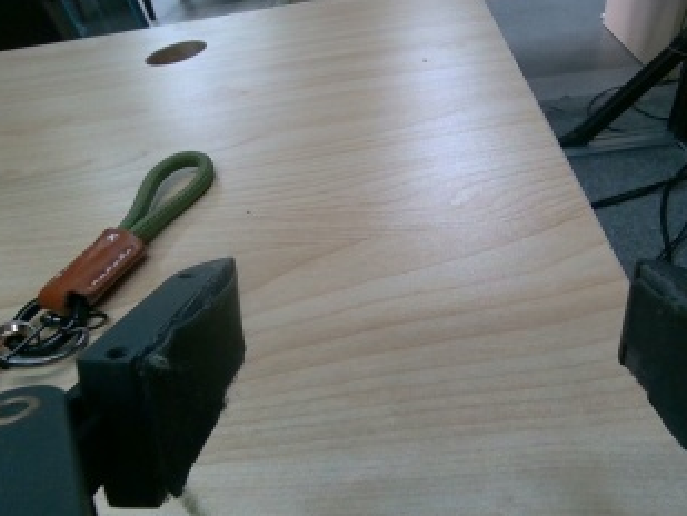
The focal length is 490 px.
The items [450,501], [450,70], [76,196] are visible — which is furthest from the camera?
[450,70]

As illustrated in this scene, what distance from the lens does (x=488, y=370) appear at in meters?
0.14

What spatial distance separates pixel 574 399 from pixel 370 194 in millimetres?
120

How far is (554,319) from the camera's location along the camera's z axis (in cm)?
14.4

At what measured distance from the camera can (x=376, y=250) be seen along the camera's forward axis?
184 millimetres

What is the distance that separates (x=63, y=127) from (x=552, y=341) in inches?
13.03

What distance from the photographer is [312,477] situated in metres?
0.13

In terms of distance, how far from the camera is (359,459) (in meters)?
0.13

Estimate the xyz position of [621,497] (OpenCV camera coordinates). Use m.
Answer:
(0.064, 0.056, 0.106)

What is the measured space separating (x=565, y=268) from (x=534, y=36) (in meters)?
1.98

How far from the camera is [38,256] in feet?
0.75

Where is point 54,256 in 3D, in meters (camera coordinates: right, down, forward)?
(-0.126, 0.000, 0.226)

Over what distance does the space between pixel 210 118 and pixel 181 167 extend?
0.06 meters

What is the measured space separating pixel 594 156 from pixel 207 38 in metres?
1.17

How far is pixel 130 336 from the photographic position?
71 millimetres

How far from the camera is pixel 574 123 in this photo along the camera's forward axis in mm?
1323

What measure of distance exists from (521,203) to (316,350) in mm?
99

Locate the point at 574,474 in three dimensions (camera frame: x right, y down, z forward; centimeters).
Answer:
(5.6, 5.3, 11.1)

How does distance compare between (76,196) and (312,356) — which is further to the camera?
(76,196)

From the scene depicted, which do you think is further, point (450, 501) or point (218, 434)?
point (218, 434)

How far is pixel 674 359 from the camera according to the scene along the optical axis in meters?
0.07

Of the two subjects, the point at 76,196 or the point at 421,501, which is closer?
the point at 421,501

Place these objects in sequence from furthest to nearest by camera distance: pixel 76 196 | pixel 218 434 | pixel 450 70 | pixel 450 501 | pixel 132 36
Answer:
pixel 132 36 → pixel 450 70 → pixel 76 196 → pixel 218 434 → pixel 450 501
